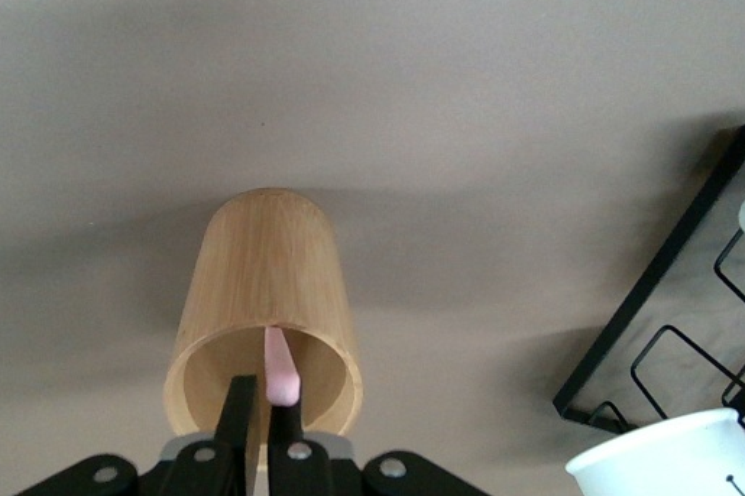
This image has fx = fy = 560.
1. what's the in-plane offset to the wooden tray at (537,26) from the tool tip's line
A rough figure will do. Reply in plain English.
I can't answer that: there isn't a wooden tray in the photo.
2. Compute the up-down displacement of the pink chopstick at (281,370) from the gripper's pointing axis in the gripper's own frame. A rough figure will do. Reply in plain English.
You need 1 centimetre up.
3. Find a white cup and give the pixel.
(686,482)
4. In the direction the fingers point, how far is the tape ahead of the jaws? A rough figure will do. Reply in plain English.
The camera can't see the tape from here.
